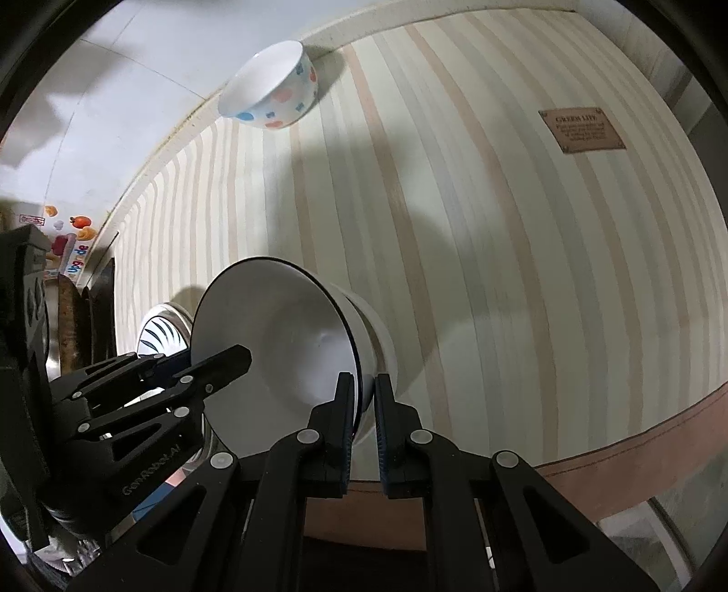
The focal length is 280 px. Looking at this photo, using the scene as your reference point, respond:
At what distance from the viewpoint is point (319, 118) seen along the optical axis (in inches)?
9.33

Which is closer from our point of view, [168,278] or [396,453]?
[396,453]

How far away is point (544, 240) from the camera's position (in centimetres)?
16.2

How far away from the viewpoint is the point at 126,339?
0.40 meters

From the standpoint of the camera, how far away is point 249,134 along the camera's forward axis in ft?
0.91

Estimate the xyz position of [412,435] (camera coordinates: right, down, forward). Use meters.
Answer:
(0.014, 0.038, 0.076)

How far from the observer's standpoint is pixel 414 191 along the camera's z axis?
0.20 m

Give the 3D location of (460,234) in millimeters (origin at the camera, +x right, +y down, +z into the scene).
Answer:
(69, -52, 186)

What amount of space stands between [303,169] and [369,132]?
0.237 feet

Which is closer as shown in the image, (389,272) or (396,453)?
(396,453)

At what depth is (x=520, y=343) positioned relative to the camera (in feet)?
0.55

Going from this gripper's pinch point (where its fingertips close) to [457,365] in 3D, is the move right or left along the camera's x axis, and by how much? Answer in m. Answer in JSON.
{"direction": "right", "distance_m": 0.064}

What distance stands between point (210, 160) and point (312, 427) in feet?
1.25

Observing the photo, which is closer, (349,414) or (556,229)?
(349,414)

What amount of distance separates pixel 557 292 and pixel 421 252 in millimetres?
104

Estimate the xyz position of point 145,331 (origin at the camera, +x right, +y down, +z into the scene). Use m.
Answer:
(-0.280, 0.031, 0.278)

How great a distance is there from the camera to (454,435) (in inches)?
7.16

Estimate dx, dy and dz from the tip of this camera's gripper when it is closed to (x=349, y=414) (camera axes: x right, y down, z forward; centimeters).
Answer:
(-0.6, 0.0, -4.0)

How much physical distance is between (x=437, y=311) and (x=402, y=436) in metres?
0.13

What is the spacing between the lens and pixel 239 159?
0.28 m

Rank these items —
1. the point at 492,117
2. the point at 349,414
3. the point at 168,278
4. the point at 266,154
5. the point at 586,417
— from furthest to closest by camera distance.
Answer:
the point at 168,278 > the point at 266,154 > the point at 492,117 > the point at 586,417 > the point at 349,414

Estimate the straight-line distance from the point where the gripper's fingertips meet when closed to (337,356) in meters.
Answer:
0.04

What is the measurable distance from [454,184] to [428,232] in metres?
0.04

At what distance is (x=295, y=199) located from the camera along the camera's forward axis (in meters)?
0.24

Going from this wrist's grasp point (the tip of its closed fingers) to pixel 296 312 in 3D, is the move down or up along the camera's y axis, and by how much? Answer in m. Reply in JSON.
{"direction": "up", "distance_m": 0.033}

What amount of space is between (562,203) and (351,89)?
0.23 metres

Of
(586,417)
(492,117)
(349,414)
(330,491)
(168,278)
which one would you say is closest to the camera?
(330,491)
